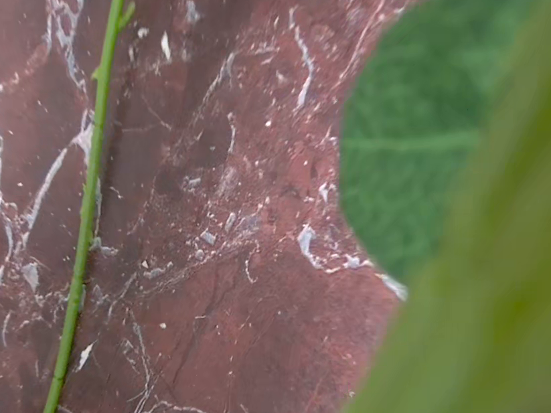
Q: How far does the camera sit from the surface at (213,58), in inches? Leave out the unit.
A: 7.9
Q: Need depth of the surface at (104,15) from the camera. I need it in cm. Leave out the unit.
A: 21.5
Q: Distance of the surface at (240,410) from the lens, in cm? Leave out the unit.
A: 18.8
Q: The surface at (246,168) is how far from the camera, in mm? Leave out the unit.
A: 194
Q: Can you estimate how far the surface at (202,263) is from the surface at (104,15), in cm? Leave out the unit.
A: 12.1
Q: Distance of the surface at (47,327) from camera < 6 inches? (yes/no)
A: No.
